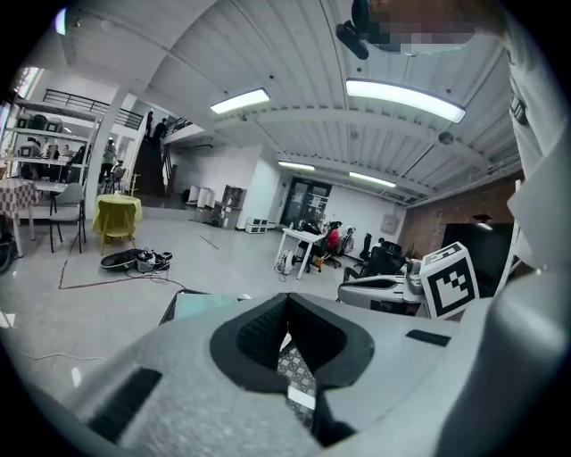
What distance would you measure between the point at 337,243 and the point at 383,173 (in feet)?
7.59

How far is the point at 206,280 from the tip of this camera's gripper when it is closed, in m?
1.79

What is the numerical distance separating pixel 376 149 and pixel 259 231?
13.417ft

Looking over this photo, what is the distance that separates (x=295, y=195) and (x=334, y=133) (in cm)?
330.1

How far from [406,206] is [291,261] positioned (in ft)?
15.84

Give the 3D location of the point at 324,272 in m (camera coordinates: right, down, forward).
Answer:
(0.872, 1.032, 2.902)

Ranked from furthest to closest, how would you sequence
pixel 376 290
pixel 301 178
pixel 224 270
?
pixel 301 178 → pixel 224 270 → pixel 376 290

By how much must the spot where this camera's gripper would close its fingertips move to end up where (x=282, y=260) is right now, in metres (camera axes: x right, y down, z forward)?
(-0.068, 0.530, 2.226)

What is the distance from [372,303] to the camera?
6.07 inches

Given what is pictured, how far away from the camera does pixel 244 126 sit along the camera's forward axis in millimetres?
2902

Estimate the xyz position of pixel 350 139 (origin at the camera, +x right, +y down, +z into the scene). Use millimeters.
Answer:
(1338, -1823, 2359)

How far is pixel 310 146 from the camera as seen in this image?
326.4 cm

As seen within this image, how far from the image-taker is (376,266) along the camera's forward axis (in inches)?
68.90

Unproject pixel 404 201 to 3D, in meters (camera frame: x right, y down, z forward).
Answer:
(4.183, -0.915, 3.801)

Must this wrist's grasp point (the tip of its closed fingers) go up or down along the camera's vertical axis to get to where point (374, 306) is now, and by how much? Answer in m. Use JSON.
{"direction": "down", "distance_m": 0.058}

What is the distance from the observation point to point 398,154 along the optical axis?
2090 millimetres

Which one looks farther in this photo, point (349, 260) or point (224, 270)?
point (349, 260)

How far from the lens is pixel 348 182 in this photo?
15.094 ft

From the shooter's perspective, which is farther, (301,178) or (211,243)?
(301,178)

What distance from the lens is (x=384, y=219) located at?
439.8 centimetres

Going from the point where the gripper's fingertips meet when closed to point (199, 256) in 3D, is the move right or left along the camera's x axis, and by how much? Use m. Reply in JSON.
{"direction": "left", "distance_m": 1.403}

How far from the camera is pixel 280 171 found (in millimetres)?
5016

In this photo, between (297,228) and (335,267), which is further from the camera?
(335,267)

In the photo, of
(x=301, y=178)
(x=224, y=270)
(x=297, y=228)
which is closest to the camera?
(x=224, y=270)

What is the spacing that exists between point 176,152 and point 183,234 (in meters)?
6.93

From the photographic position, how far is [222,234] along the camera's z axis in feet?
10.97

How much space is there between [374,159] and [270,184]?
11.166 feet
